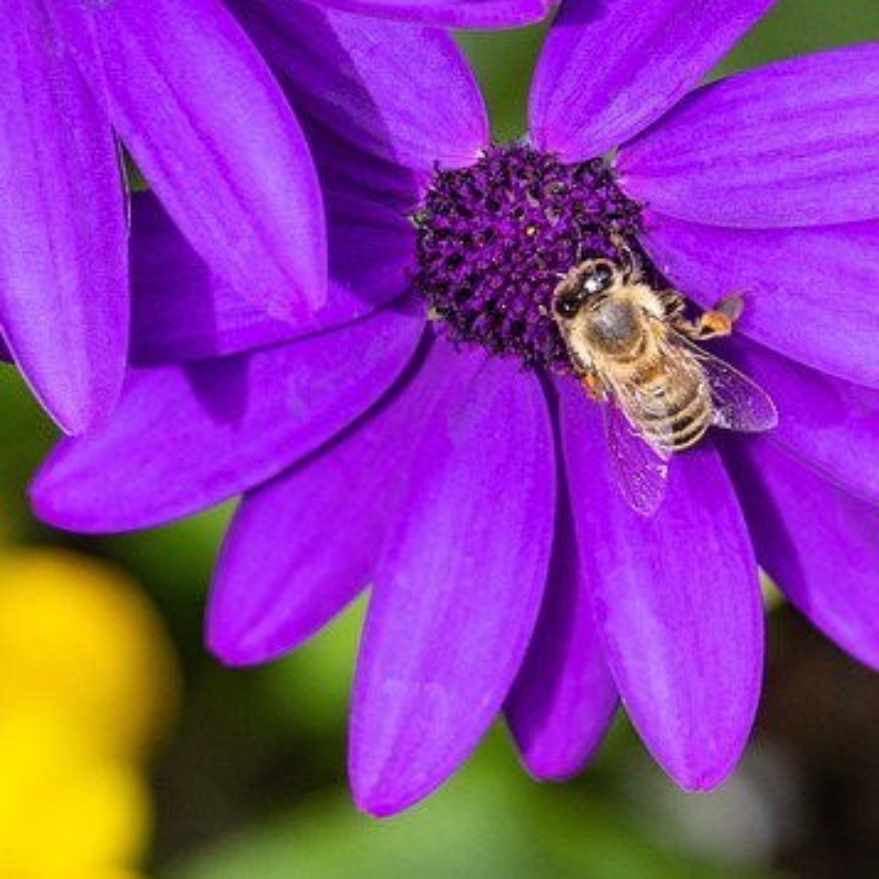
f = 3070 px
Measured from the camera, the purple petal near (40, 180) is 18 cm away.
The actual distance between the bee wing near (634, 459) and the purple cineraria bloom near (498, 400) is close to 1 cm.
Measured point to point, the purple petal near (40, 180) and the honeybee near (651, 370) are 4 cm apart.
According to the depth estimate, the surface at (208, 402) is 19 cm from the camera.
